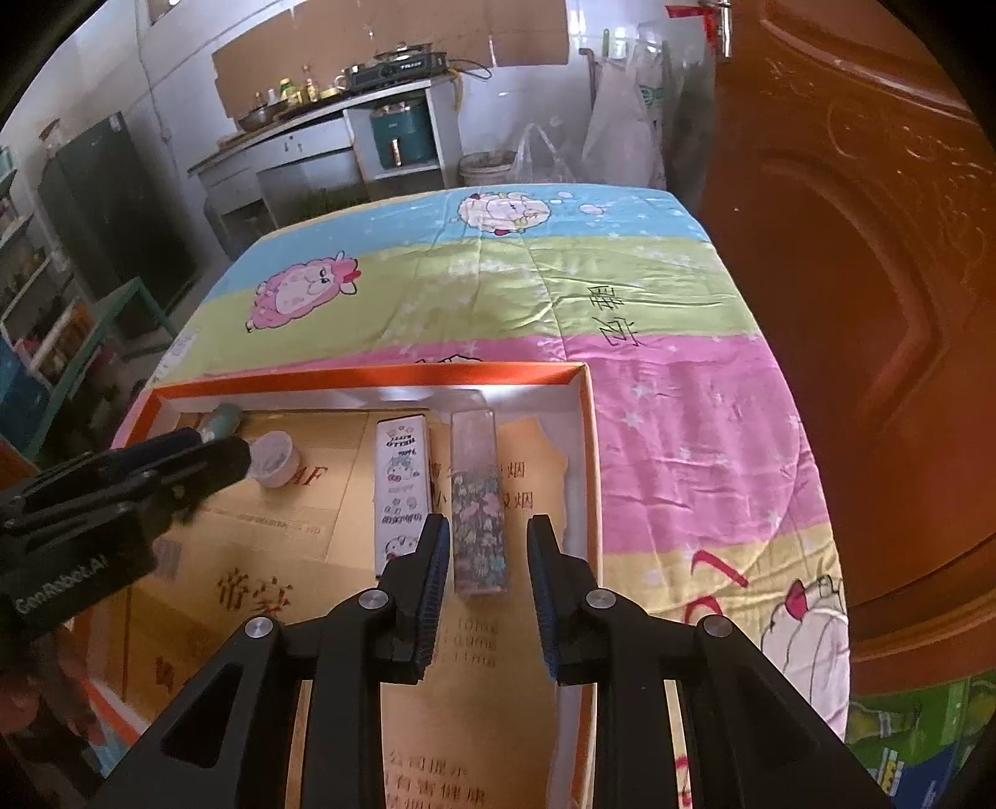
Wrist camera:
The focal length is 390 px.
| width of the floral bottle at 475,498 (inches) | 0.8 |
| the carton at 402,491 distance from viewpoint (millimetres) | 157 |
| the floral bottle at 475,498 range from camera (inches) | 5.7 |
